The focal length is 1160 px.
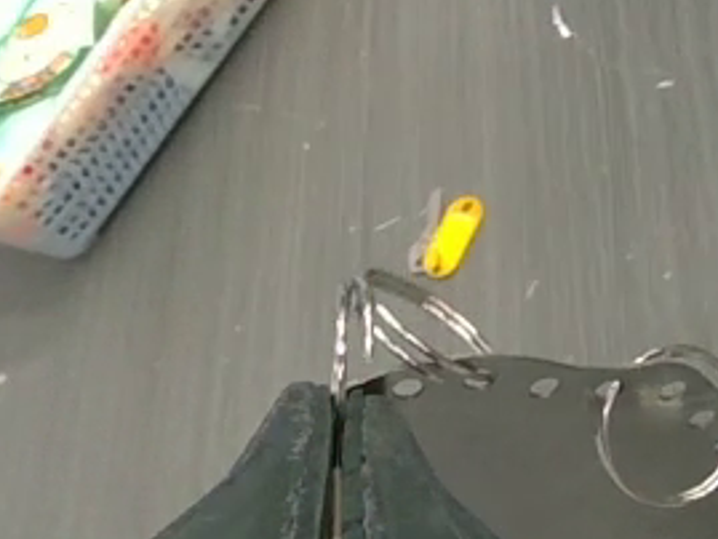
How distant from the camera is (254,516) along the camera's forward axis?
9.9cm

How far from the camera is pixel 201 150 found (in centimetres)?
80.1

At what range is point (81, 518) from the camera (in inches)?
27.27

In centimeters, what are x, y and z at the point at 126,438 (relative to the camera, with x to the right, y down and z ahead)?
(-14.2, 10.3, 70.2)

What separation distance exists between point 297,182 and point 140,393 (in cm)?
16.4

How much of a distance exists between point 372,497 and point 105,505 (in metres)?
0.613

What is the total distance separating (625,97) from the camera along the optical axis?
1.951 feet

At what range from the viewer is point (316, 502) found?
10.4 cm

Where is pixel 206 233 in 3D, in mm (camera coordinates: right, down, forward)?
(-99, -23, 753)

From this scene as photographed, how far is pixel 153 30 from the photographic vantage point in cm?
76.7

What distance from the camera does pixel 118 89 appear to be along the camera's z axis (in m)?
0.772

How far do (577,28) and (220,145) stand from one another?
27.0cm

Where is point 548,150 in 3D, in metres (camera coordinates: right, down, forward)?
(0.099, -0.062, 0.609)

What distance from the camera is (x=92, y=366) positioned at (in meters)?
0.759

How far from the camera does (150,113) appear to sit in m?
0.798
